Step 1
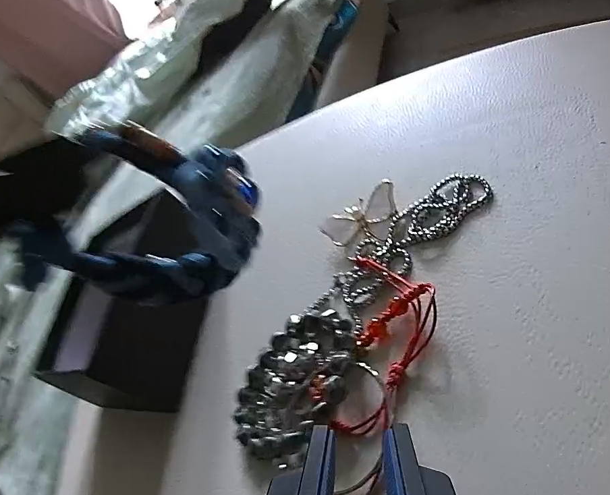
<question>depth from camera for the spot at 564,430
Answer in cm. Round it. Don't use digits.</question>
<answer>nine centimetres</answer>
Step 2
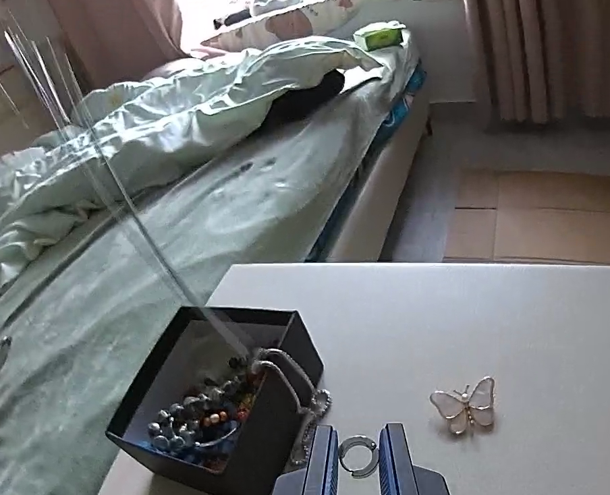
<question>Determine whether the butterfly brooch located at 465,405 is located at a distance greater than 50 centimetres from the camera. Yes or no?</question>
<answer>no</answer>
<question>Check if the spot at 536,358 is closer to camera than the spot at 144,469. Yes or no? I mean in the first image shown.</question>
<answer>yes</answer>
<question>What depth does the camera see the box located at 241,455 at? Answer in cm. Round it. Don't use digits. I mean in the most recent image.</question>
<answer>twenty centimetres</answer>
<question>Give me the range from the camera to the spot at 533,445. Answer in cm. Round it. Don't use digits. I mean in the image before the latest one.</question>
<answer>nine centimetres</answer>
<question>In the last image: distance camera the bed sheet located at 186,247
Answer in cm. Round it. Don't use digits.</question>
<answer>fifty-one centimetres</answer>
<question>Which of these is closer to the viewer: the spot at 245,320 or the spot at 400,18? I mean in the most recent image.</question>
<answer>the spot at 245,320</answer>
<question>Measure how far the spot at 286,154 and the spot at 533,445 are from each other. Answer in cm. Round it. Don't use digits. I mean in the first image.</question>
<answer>twenty-four centimetres</answer>
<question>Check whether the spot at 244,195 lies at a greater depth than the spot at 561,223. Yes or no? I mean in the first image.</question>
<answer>no</answer>
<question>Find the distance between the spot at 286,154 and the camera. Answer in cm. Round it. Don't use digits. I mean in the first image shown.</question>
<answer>twenty-nine centimetres</answer>
